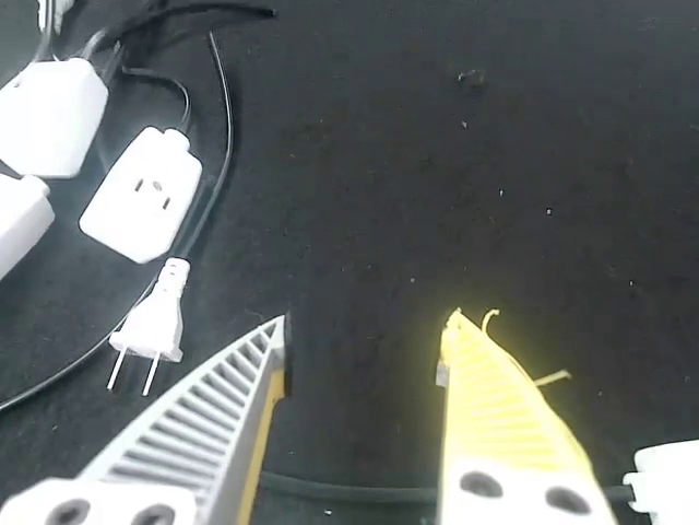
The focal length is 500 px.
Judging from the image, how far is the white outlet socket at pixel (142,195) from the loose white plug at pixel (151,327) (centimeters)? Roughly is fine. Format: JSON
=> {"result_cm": 5}
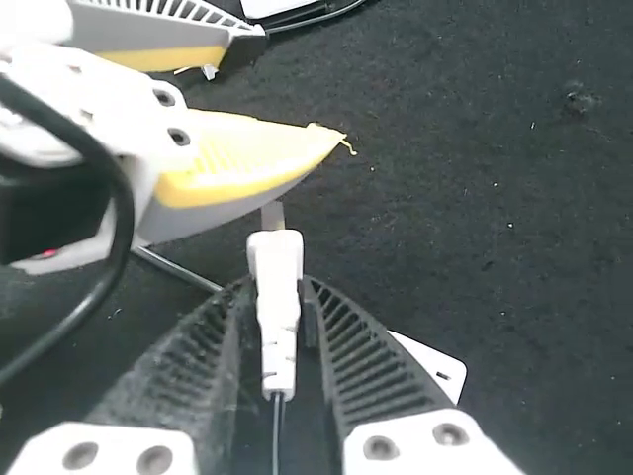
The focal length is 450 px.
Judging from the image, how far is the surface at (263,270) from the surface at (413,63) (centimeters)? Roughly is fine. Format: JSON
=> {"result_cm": 18}
